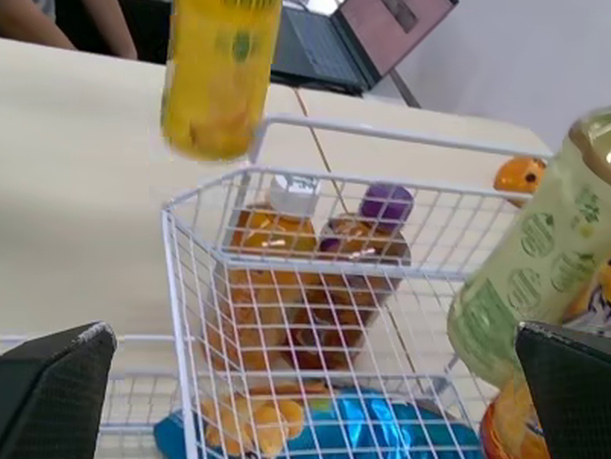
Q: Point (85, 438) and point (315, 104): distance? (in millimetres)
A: 710 millimetres.
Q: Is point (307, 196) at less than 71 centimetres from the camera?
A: Yep.
